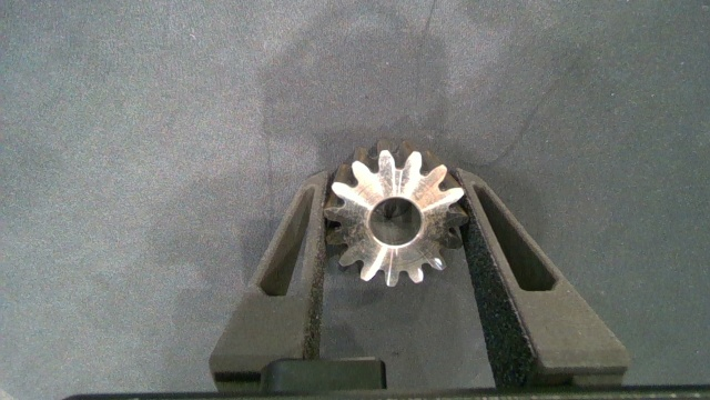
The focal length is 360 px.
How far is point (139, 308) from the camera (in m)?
0.145
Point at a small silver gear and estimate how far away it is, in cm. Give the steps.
Position in the image: (391, 229)
Opposite edges: (341, 204), (448, 229)
Size in the image = sqrt((448 - 341)^2 + (229 - 204)^2) = 110 px
Real size: about 3.2 cm
Distance from the camera = focal length * real size / size in the image = 360 * 3.2 / 110 = 10.5 cm
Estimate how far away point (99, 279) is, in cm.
14.2
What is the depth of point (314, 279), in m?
0.080
